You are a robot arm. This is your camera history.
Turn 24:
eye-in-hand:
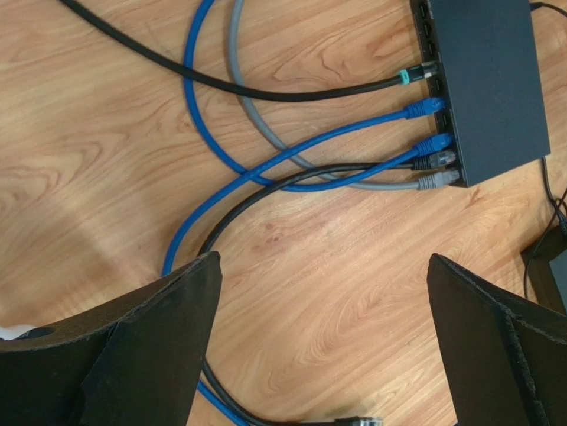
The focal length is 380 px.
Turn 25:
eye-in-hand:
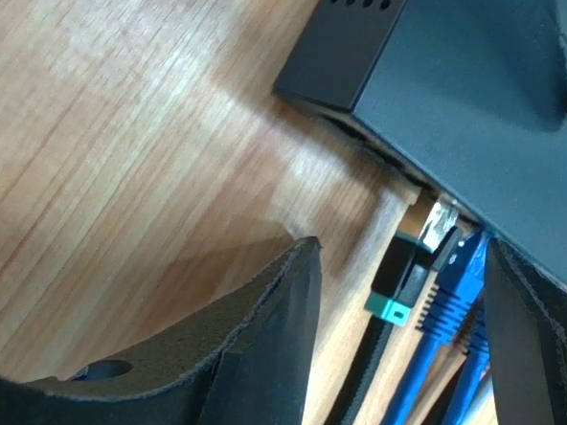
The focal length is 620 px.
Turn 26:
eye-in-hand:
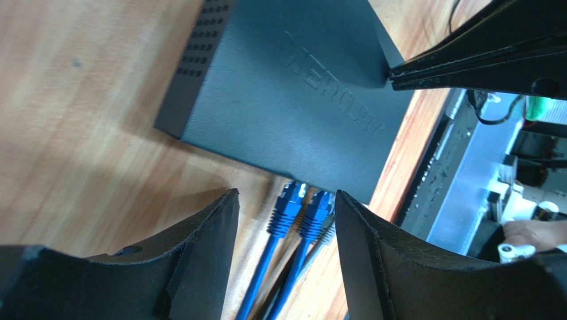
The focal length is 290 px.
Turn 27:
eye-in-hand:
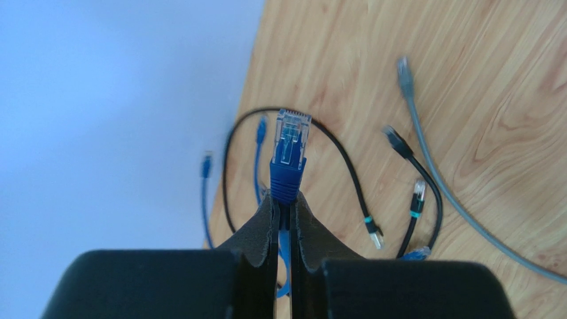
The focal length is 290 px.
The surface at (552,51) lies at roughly 9.7 in from the camera.
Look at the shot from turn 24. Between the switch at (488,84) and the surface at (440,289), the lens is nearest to the surface at (440,289).
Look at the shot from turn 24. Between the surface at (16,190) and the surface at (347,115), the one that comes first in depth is the surface at (16,190).
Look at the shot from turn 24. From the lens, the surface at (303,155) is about 11.6 in away.
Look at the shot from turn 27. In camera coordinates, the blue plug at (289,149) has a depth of 4.3 in.
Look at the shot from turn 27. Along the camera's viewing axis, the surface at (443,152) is 12.3 in out.
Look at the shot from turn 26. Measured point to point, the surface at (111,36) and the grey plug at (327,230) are 6.6 in apart.
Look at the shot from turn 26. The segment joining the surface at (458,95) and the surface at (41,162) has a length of 16.4 in.
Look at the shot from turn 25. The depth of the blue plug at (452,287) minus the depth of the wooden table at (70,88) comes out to 2.5 in.
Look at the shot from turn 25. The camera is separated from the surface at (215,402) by 2.9 in.
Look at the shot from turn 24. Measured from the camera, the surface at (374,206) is 12.4 in away.
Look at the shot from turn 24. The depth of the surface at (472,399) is 3.8 in.
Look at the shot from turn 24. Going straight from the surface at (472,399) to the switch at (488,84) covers 11.1 in.
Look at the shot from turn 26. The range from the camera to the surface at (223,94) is 4.1 in.
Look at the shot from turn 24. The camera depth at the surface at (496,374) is 3.3 in.
